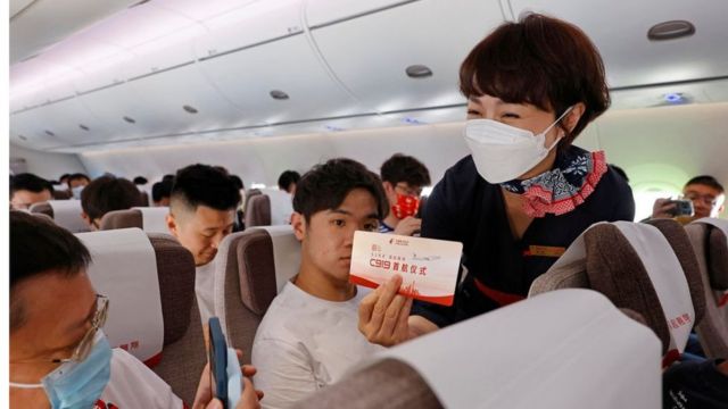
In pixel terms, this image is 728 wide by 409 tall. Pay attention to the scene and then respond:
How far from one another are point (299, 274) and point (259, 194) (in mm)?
4858

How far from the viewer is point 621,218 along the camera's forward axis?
139 centimetres

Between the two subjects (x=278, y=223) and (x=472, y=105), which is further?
(x=278, y=223)

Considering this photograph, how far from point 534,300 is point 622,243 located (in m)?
0.46

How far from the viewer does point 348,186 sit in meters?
2.00

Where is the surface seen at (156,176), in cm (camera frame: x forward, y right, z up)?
(1451, -632, 85)

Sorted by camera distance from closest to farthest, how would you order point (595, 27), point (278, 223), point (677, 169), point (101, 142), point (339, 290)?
point (339, 290), point (595, 27), point (677, 169), point (278, 223), point (101, 142)

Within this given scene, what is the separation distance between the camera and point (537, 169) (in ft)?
4.90

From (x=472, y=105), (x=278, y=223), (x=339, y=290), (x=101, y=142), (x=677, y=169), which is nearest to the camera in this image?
(x=472, y=105)

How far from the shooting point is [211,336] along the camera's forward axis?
33.8 inches

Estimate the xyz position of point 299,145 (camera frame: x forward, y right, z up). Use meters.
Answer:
(9.50, -1.28, 1.17)

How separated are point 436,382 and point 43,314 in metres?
0.95

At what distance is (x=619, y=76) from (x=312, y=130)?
15.7 ft

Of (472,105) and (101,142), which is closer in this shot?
(472,105)

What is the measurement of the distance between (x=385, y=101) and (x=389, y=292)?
4.41 m

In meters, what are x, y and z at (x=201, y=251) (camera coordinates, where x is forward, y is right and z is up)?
(2.77, -0.94, -0.27)

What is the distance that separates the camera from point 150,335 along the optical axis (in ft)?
5.27

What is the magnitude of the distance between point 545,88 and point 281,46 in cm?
400

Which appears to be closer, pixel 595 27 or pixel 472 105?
pixel 472 105

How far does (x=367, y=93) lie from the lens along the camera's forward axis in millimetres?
5227

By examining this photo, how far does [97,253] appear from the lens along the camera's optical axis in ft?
4.97

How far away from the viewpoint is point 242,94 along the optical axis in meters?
6.36

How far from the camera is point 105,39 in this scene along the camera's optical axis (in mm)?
6648
